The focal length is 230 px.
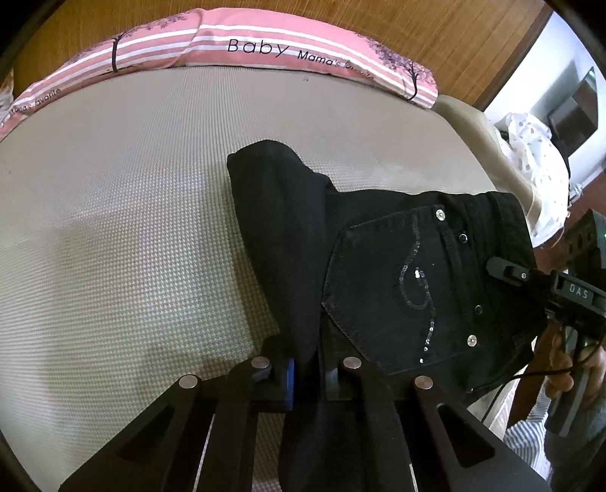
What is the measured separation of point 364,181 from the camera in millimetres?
233

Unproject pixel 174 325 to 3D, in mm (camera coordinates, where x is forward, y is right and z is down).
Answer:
(123, -79, 41)

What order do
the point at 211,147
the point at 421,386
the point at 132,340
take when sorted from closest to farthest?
the point at 421,386 → the point at 132,340 → the point at 211,147

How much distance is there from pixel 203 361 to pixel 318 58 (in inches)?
17.41

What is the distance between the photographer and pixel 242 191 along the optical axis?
5.16 inches

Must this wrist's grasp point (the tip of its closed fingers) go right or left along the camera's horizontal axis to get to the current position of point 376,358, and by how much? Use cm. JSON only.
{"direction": "right", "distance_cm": 4.3}

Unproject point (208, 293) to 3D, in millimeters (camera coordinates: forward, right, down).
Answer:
(138, -60, 23)

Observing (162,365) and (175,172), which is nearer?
(162,365)

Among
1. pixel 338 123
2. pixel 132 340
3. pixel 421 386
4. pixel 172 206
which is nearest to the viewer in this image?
pixel 421 386

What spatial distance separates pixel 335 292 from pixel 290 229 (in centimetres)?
4.5

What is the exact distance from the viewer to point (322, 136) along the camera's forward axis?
246 mm

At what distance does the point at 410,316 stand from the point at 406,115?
42.6 cm

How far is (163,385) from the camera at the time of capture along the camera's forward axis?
0.343ft

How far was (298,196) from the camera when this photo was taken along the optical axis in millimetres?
129

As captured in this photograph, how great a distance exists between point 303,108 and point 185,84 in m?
0.17

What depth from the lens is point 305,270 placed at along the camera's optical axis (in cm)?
11.6

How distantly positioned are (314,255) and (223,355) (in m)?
0.08

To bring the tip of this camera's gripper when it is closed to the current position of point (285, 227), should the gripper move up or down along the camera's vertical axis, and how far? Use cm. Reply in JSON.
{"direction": "up", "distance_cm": 5.0}

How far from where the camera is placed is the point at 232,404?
0.06 m

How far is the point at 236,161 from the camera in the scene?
144 mm

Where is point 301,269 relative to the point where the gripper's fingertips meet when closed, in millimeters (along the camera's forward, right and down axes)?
(-15, -1, -29)

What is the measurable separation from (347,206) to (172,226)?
126 mm

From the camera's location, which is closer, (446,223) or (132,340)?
(132,340)

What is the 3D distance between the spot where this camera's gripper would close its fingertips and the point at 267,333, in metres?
0.03

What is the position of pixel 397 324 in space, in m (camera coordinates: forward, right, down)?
(0.140, 0.061, 0.044)

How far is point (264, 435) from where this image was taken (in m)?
0.11
